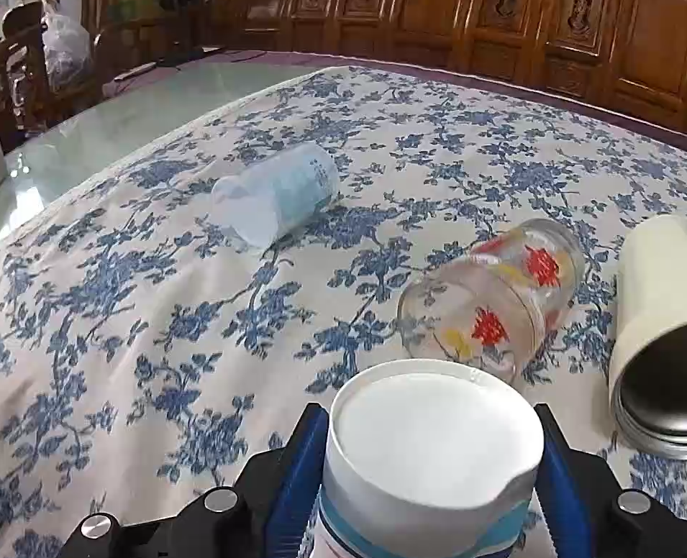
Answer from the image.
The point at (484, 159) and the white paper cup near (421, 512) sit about 40.8 cm from each other.
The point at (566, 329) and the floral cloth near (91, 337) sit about 29.7 cm from each other.
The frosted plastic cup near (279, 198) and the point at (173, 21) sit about 177.1 cm from each other.
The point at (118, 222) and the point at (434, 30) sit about 122.9 cm from each other.
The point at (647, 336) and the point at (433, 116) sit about 44.9 cm from each other.
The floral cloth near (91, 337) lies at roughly 25.1 cm from the camera.
